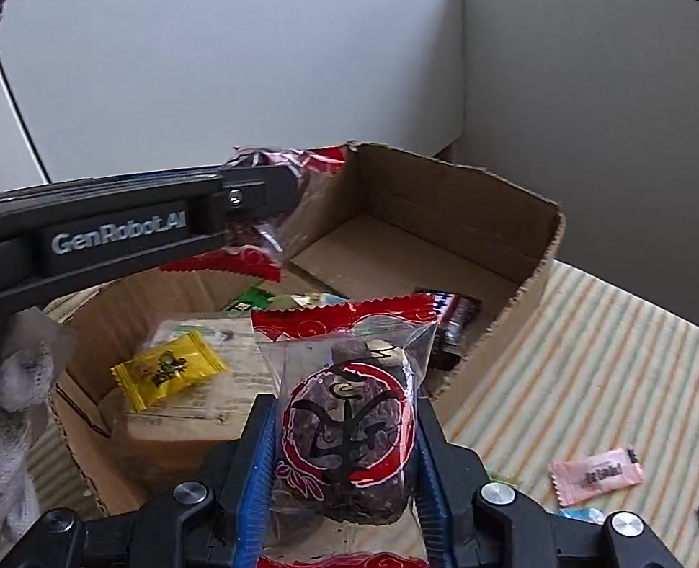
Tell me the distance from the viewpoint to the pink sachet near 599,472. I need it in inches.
I'd say 6.7 in.
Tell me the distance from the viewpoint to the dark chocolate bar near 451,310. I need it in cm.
Roughly 21.5 cm from the viewpoint.
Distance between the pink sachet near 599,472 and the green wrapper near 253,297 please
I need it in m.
0.223 m
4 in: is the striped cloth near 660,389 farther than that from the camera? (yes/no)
yes
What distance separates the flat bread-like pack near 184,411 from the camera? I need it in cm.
The camera is 17.2 cm from the flat bread-like pack near 184,411.
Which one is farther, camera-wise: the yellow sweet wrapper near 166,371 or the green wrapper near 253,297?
Looks like the green wrapper.
